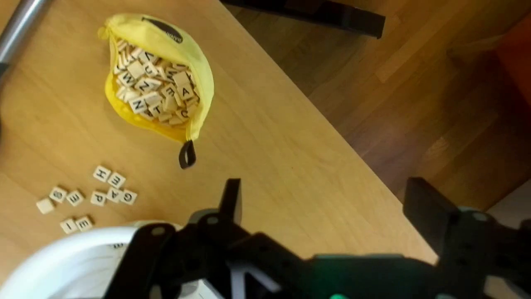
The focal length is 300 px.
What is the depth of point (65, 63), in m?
0.41
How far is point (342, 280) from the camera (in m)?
0.08
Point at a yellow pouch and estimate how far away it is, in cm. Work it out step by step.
Location: (144, 30)
Endpoints: (126, 120), (193, 40)
Span in pixels = √((193 − 126)² + (120 − 40)²) = 104 px
True span ≈ 13.5 cm
Distance from the camera = focal length × true span ÷ span in pixels = 300 × 13.5 ÷ 104 = 38.9 cm
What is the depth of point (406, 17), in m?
1.09
